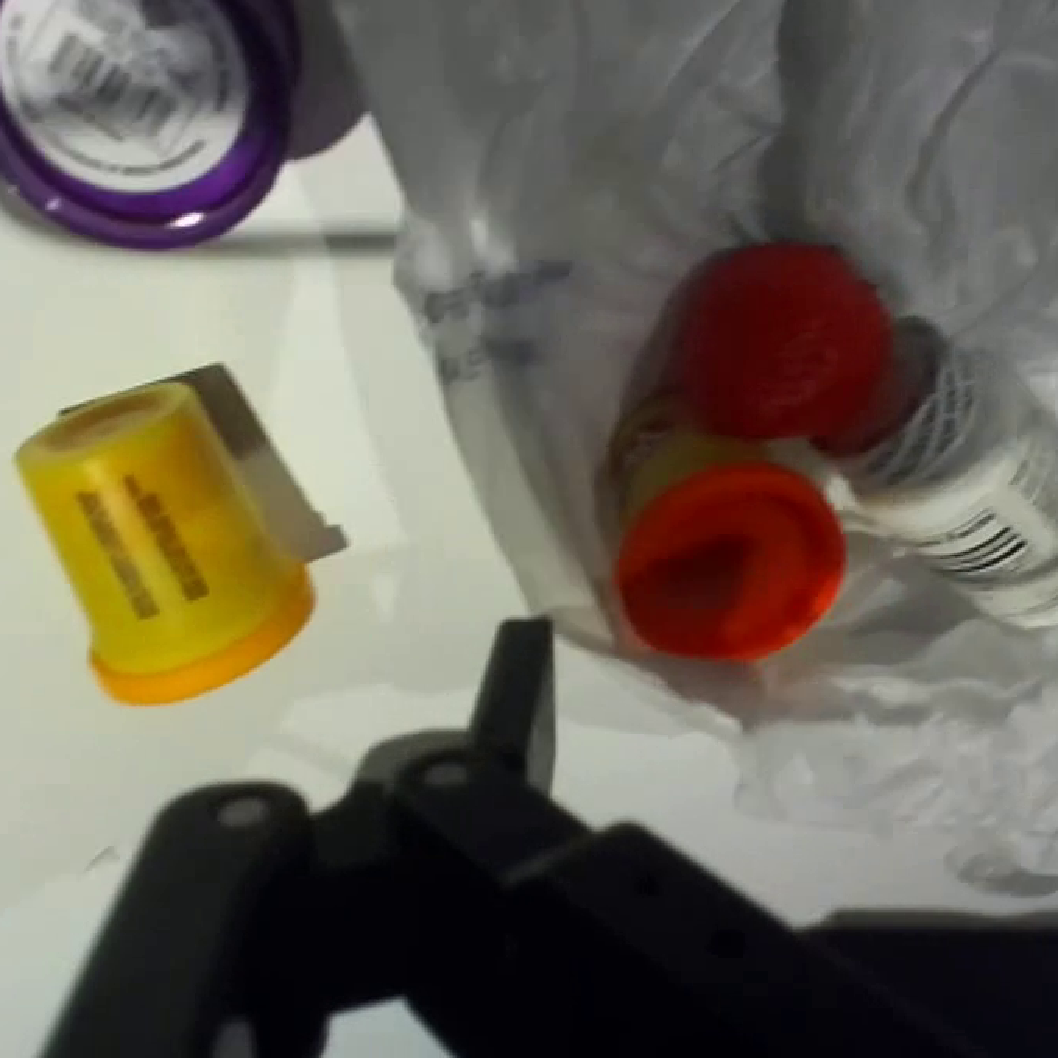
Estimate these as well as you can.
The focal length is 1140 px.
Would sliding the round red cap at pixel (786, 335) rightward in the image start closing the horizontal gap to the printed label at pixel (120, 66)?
No.
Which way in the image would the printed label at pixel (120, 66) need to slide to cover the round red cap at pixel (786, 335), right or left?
Right.
